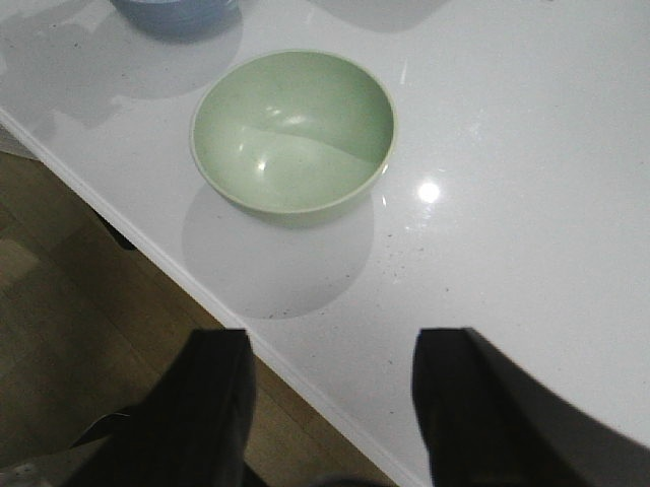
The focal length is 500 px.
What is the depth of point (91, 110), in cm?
41.0
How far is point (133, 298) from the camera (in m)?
1.15
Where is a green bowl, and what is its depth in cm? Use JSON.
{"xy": [295, 129], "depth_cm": 37.0}
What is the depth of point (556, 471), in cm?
6.7
